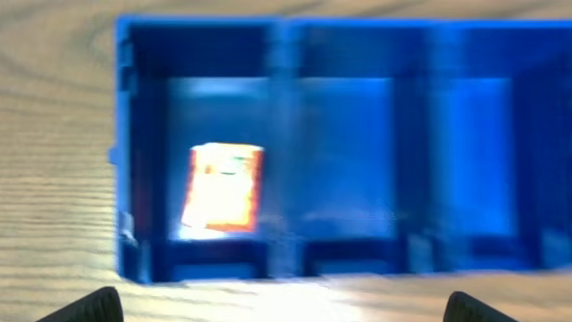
width check, the blue tray seen at (397, 112) vs 2.8 inches: is it wider
Answer yes or no. Answer: Yes
What's the overall length of the blue tray seen at (397, 112)? Answer: 11.4 inches
How far away does the blue tray seen at (397, 112) sit from the point where this was shot? Answer: 10.7 inches
